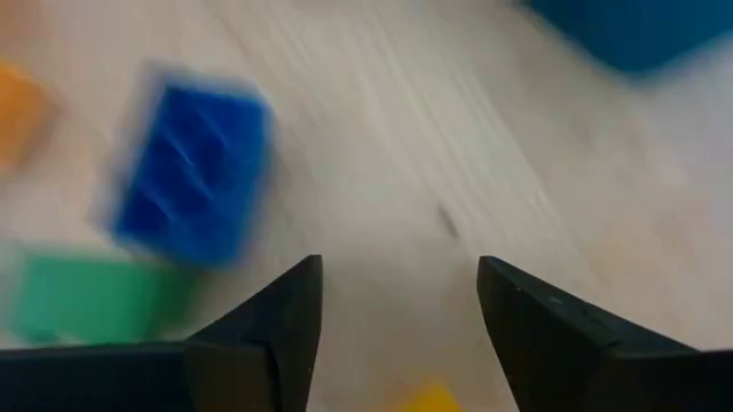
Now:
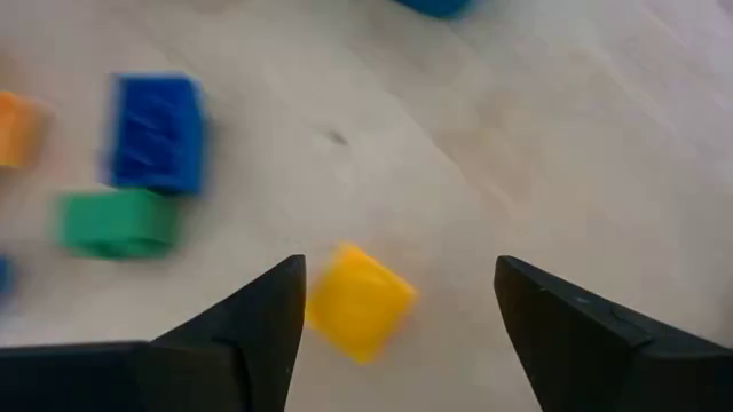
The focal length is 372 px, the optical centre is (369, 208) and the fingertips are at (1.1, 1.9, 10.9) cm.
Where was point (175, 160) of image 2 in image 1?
[210, 221]
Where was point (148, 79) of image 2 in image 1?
[203, 92]
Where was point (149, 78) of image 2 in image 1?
[205, 90]
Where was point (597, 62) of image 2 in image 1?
out of view
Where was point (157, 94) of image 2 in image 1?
[210, 115]
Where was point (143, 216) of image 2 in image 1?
[138, 308]
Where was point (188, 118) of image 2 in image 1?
[245, 163]
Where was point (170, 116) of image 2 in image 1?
[220, 151]
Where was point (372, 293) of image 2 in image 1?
out of view
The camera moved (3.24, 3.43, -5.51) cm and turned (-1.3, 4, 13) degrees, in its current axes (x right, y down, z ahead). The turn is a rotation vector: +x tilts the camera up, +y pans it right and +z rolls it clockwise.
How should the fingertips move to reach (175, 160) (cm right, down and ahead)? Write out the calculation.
Match in image 1: (210, 221)
Lens distortion: small
Corrected for the turn = (210, 221) rotated by (1.3, -4, -13) degrees = (185, 252)
Shift in y = 252 - 160 = 92 px
Pixels from centre = 252 - 208 = 44 px
Depth = (focal length · move down - pixels from centre · move ahead) / shift = (372 · 3.43 - 44 · (-5.51)) / 92 = (1275.96 - (-242.44)) / 92 = 1518.4 / 92 = 16.5 cm
Right of the camera = (x - centre x) · depth / focal length = (175 - 369) · 16.5 / 372 = -8.6 cm
Down from the camera = (y - centre y) · depth / focal length = (160 - 208) · 16.5 / 372 = -2.1 cm
Offset = (right, down, depth) - fingertips = (-8.6, -2.1, 16.5) - (1.1, 1.9, 10.9) = (-9.7, -4.0, 5.6) cm
Between the fingers? no
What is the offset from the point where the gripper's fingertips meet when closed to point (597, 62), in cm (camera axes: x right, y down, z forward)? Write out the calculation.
Match in image 1: out of view, so can't triangulate
Estimated depth ≈ 19.6 cm
Right of the camera = (x - centre x) · depth / focal length = (597 - 369) · 19.6 / 372 = 12.0 cm
Down from the camera = (y - centre y) · depth / focal length = (62 - 208) · 19.6 / 372 = -7.7 cm
Offset = (right, down, depth) - fingertips = (12.0, -7.7, 19.6) - (1.1, 1.9, 10.9) = (10.9, -9.6, 8.7) cm
Between the fingers? no
